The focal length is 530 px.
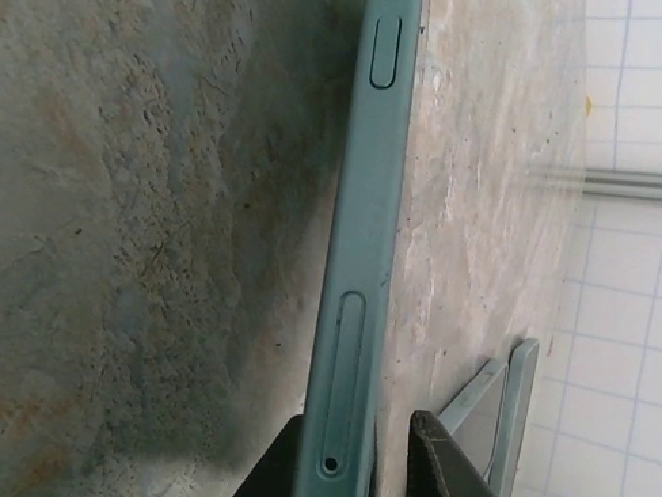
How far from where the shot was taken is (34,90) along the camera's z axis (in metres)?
0.067

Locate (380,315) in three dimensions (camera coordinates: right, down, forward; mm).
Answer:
(7, 9, 74)

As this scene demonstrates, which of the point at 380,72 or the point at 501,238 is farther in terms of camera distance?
the point at 501,238

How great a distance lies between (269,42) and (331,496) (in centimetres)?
8.1

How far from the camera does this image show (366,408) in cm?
7.0

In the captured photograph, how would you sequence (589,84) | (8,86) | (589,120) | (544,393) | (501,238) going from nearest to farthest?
(8,86) → (501,238) → (589,84) → (589,120) → (544,393)

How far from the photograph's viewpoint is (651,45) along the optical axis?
20.72 inches

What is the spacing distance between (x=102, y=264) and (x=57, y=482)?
3.2 cm

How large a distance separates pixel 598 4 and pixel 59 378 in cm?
58.0

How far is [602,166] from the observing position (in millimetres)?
756

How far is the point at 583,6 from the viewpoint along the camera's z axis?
1.525 feet

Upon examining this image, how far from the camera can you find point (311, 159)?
122 millimetres

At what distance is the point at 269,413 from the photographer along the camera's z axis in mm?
122

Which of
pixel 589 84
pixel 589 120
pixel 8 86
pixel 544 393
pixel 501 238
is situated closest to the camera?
pixel 8 86

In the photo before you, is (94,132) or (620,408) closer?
(94,132)

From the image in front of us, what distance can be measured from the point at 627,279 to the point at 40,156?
0.800 metres

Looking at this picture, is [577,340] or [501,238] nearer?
[501,238]

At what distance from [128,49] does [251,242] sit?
0.043 metres

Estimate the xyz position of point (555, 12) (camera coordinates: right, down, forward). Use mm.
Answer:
(153, -160, 355)

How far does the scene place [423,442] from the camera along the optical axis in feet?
0.279

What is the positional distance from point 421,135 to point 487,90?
0.264ft

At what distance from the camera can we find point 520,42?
0.916ft

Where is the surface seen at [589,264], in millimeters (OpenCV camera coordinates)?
(376, 23, 753)
